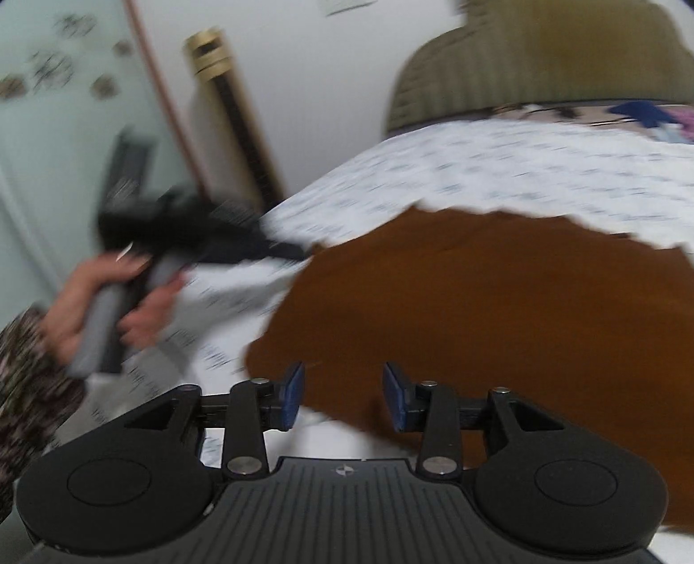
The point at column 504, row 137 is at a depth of 52 centimetres.
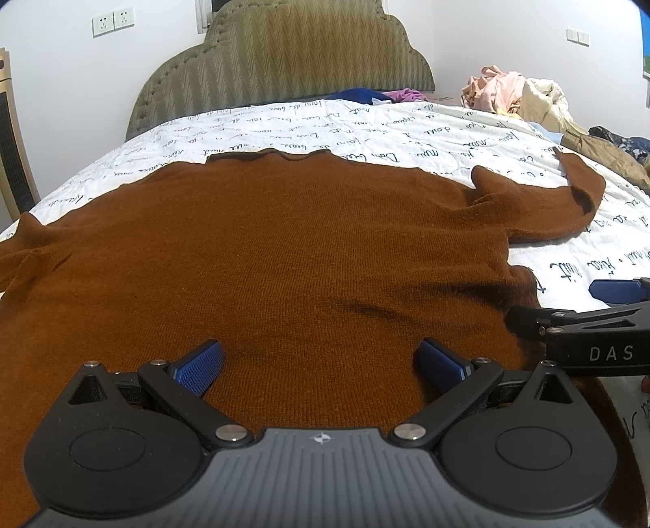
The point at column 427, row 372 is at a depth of 13 centimetres.
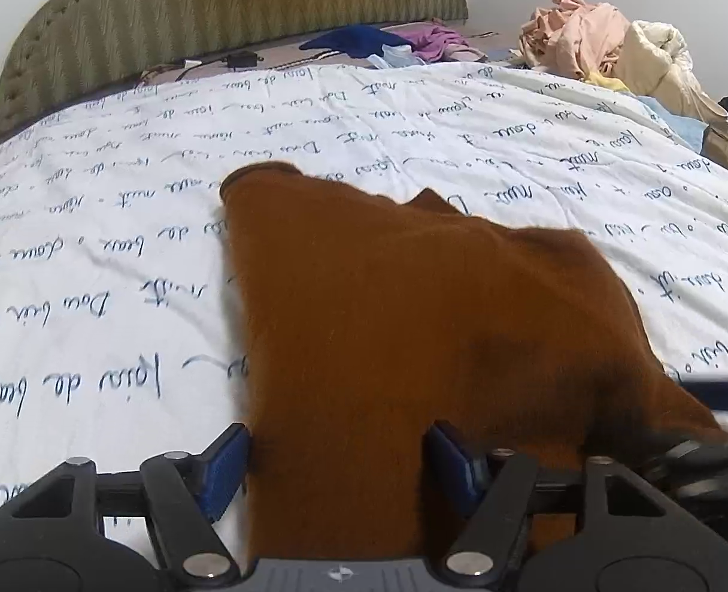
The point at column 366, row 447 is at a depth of 13 centimetres.
